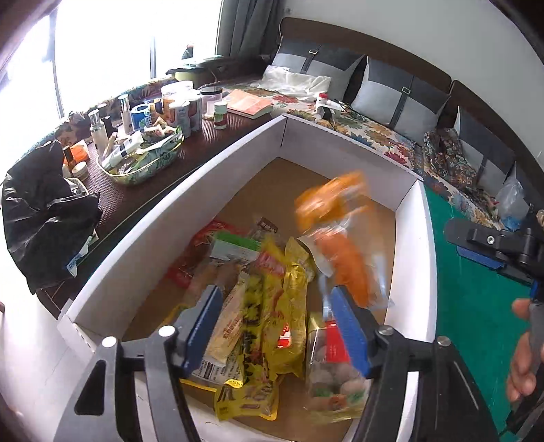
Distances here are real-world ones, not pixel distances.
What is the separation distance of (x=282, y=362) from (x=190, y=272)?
0.159 meters

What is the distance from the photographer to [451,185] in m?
0.790

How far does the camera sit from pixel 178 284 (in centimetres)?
24.5

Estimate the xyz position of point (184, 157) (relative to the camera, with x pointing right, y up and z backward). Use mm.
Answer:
(-246, 181, -546)

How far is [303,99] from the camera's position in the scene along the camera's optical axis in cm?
106.9

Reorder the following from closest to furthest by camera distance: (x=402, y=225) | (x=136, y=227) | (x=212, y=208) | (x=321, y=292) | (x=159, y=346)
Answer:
(x=159, y=346) → (x=136, y=227) → (x=321, y=292) → (x=212, y=208) → (x=402, y=225)

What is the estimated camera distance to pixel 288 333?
203 millimetres

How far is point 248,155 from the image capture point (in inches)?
13.29

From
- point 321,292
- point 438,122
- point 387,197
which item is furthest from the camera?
point 438,122

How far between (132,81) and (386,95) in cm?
301.6

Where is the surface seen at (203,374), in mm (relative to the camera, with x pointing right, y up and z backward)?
(-69, -148, -160)

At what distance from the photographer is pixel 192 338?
0.225ft

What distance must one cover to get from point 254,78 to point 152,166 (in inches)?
48.68

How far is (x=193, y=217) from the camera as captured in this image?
26.4 cm

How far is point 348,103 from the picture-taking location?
1.158 metres

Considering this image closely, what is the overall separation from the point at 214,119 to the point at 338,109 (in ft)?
2.157

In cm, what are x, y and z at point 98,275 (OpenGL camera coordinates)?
(-15.8, -4.6, -14.0)

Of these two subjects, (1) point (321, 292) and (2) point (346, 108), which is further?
(2) point (346, 108)

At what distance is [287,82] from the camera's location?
1.140 metres

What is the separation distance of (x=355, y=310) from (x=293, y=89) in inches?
53.01

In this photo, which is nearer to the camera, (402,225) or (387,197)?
(402,225)

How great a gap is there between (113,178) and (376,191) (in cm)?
60.8

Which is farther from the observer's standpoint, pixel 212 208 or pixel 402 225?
pixel 402 225
